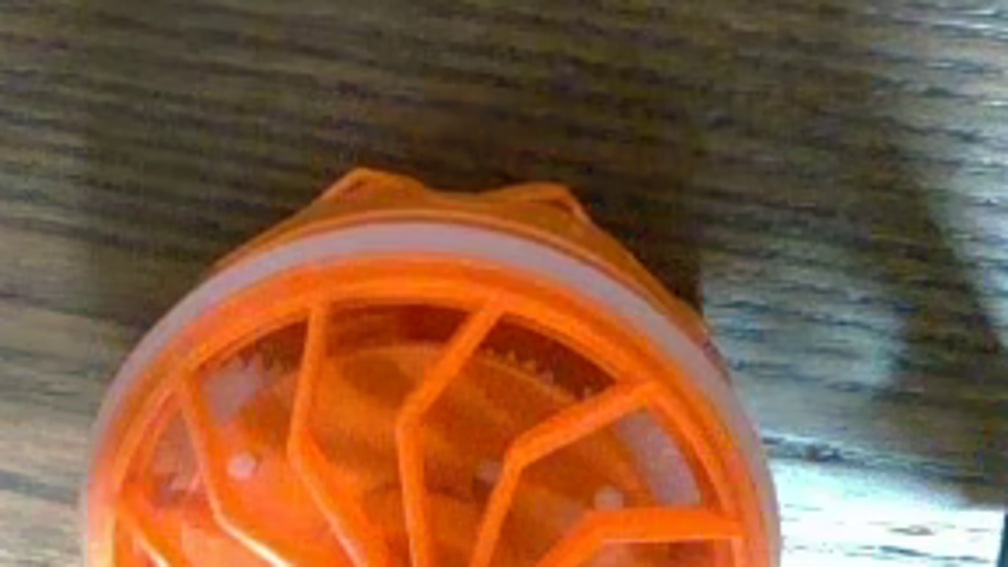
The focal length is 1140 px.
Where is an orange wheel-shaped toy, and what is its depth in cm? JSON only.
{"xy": [425, 484], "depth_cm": 7.6}
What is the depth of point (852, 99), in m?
0.09
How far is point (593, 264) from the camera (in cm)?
8.1
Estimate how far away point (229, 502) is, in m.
0.08
